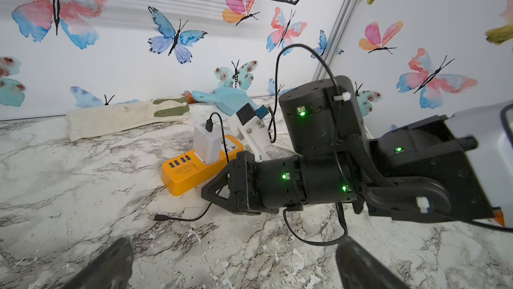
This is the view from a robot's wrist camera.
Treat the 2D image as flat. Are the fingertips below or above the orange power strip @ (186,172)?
below

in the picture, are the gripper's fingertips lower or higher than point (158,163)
lower

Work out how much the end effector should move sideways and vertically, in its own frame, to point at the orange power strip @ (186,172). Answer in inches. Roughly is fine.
3 in left / 5 in down

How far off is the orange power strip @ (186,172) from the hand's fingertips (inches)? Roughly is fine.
10 in

